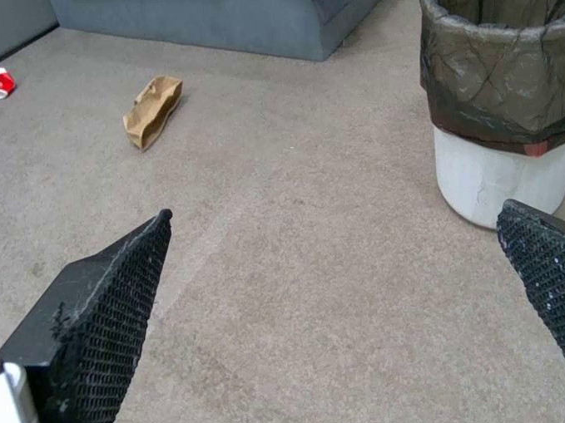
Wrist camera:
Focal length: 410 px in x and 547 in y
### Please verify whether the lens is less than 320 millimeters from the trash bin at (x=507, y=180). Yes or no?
No.

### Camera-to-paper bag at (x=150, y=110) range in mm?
Approx. 1072 millimeters.

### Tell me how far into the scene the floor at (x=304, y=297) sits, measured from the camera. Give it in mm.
Approx. 638 millimeters.

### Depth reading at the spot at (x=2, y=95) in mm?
Approx. 1424 millimeters.

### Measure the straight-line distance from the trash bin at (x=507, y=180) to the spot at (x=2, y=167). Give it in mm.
Approx. 1197 millimeters.

